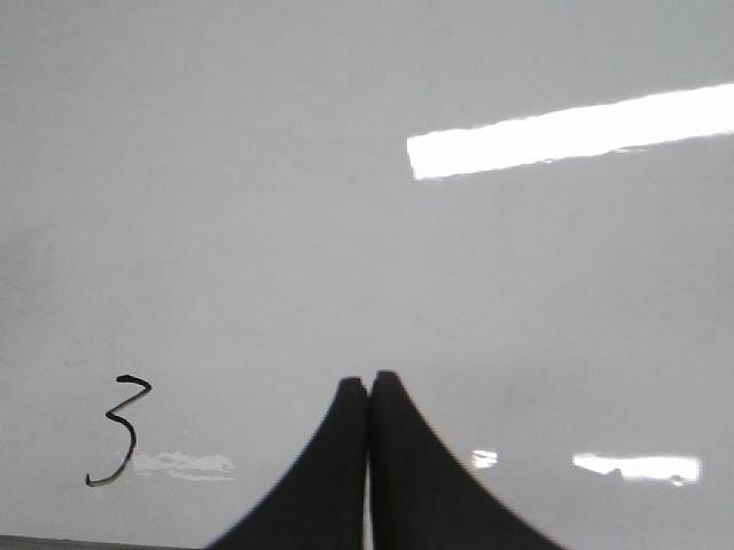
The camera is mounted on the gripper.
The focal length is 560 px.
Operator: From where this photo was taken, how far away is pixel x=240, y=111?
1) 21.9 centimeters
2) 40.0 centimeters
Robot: 2) 40.0 centimeters
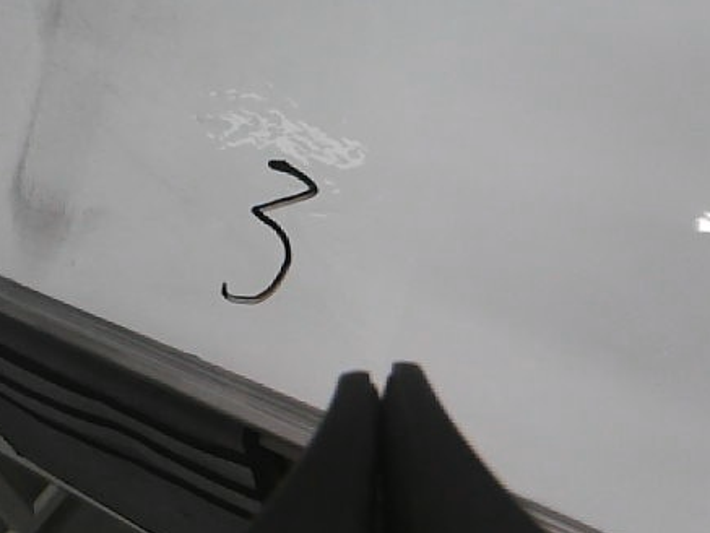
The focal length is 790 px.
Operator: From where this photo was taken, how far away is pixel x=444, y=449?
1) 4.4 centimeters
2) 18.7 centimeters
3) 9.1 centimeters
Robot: 3) 9.1 centimeters
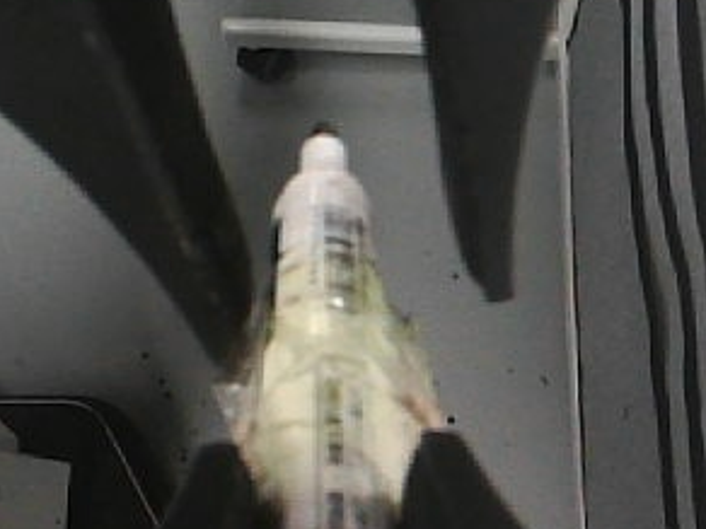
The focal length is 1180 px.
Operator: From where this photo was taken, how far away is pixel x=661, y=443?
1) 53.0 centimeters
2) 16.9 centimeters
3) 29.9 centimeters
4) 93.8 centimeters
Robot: 1) 53.0 centimeters
